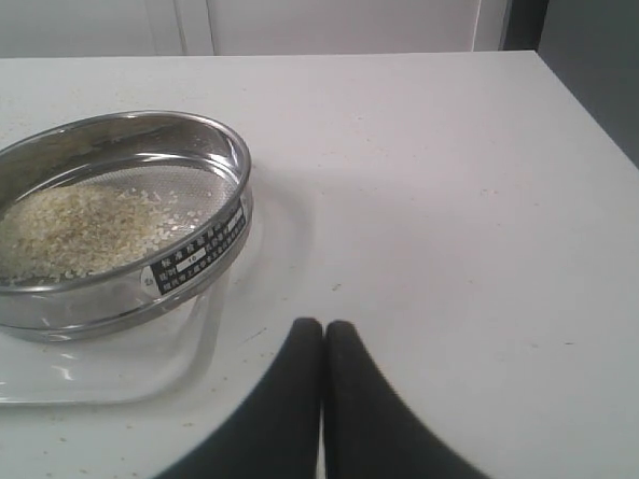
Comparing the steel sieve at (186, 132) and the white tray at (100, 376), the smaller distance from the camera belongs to the white tray.
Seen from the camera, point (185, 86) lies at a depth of 24.4 inches.
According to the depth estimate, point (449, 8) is 29.4 inches from the camera.
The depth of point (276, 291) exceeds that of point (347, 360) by 10.2 inches.
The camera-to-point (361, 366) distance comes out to 3.8 inches.
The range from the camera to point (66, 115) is 22.4 inches.
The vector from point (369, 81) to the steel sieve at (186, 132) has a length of 10.4 inches.
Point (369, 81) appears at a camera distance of 24.2 inches.
